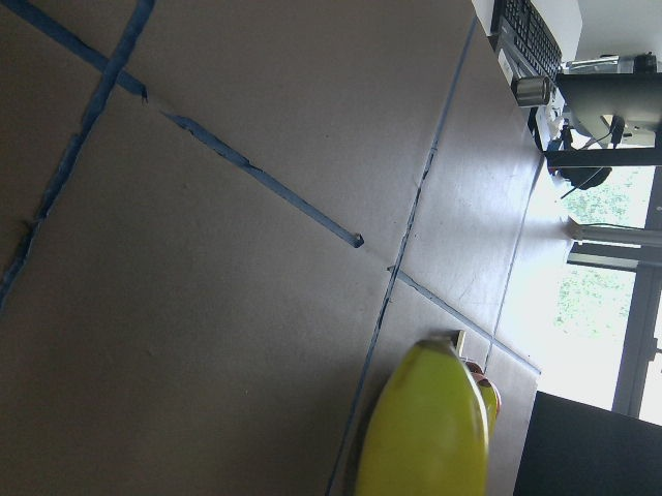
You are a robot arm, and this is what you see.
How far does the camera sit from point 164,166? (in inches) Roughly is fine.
13 inches
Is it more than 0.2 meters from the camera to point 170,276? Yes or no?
yes
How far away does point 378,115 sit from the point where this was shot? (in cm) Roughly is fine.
53 centimeters
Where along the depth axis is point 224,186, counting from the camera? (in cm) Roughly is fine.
38 centimeters
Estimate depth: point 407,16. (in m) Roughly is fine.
0.55 meters
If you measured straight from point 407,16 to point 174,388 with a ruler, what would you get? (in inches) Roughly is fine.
18 inches
